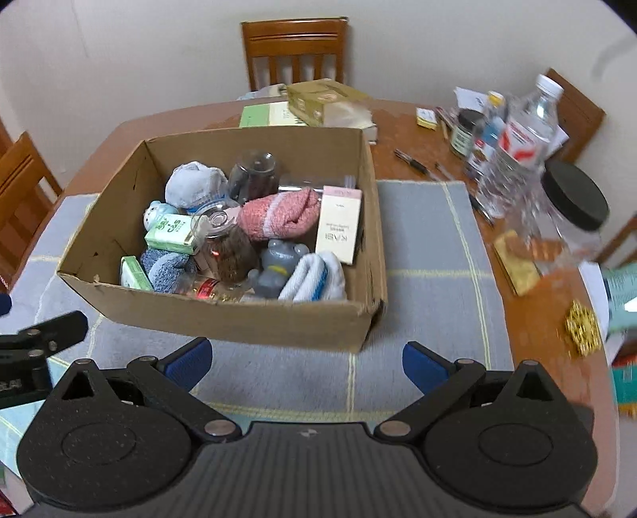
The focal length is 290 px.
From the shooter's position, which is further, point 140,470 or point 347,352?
point 347,352

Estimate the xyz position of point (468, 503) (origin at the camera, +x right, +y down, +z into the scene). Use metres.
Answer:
(0.027, 0.038, 0.032)

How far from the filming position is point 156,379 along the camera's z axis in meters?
0.074

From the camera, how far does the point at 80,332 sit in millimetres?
129

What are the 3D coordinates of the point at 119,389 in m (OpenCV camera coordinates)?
(-0.060, 0.037, 0.075)

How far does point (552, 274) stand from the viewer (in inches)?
9.84

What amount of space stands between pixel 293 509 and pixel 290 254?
0.850 feet

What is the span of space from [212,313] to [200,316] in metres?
0.017

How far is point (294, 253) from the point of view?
0.949 feet

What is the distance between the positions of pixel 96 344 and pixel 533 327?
1.703 feet

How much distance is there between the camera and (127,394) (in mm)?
76

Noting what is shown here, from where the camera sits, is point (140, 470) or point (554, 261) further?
point (554, 261)

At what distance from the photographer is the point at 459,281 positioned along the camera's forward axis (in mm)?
308

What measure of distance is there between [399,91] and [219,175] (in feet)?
3.411

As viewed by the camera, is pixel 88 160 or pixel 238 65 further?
pixel 238 65

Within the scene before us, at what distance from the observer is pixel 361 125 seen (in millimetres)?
438

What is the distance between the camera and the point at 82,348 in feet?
0.900

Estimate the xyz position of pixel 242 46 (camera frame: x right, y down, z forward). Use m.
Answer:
(-0.254, -0.873, 0.878)

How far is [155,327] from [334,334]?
0.186 m

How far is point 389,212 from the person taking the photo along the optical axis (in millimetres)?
369

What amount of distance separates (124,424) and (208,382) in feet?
0.748

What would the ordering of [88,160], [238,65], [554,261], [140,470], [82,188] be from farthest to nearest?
[238,65], [88,160], [82,188], [554,261], [140,470]

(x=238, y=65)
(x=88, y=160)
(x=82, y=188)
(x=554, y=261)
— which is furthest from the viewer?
(x=238, y=65)
